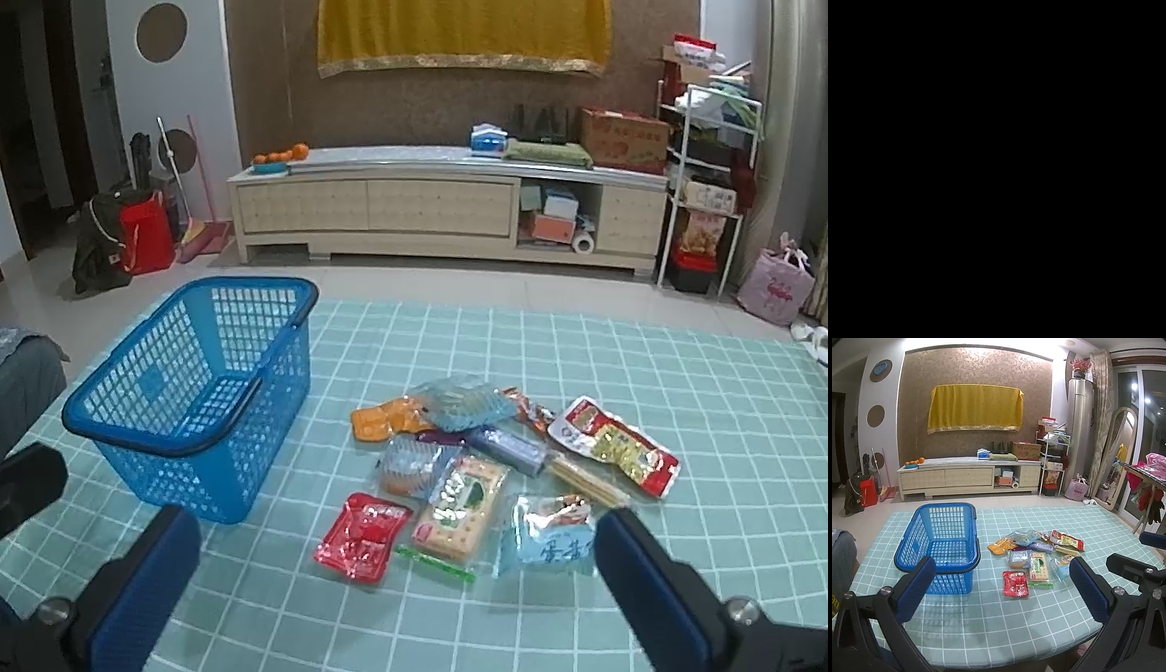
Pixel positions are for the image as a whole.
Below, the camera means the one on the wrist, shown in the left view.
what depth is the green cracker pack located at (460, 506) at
Approximately 38.1 cm

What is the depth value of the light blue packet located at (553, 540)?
Approximately 32.3 cm

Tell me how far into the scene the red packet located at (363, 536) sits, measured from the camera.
Approximately 36.6 cm

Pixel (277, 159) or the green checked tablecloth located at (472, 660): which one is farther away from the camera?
Pixel (277, 159)

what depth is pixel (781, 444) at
Approximately 43.1 cm

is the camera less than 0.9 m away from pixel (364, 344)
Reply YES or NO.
YES

